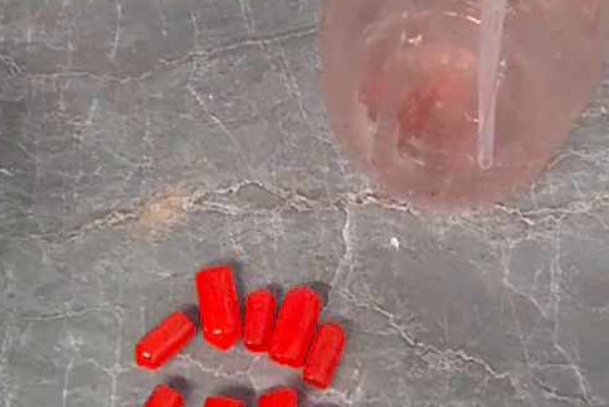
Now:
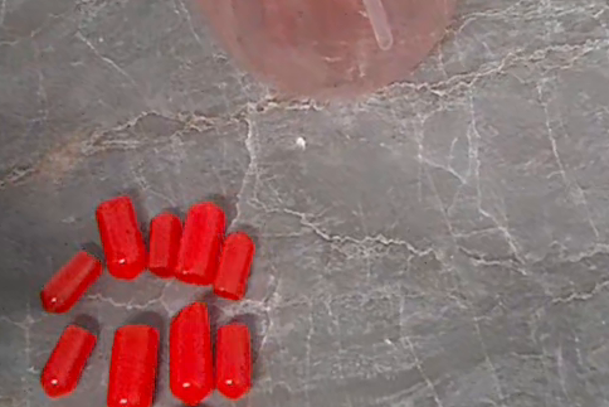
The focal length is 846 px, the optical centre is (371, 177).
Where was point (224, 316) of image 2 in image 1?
[310, 403]
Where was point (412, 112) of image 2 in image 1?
[501, 235]
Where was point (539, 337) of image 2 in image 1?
out of view
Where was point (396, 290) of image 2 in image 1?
out of view
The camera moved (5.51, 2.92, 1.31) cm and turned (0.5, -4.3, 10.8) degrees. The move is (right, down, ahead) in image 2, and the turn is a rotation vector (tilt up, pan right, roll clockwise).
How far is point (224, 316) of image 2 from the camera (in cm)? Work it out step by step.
Match in image 1: (310, 403)
Lens distortion: small, but non-square pixels can throw off triangulation
Estimated depth ≈ 24.5 cm
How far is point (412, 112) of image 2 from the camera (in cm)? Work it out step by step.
Match in image 1: (501, 235)
Lens distortion: small
Without the rotation = (501, 235) rotated by (-0.5, 4.3, -10.8) degrees = (576, 211)
Shift in x = 576 − 412 = 164 px
Pixels from centre = 576 − 371 = 205 px
Depth = (focal length × move right − pixels from centre × move ahead) ÷ shift = (846 × 5.51 − 205 × 1.31) ÷ 164 = (4661.46 − 268.55) ÷ 164 = 4392.91 ÷ 164 = 26.8 cm
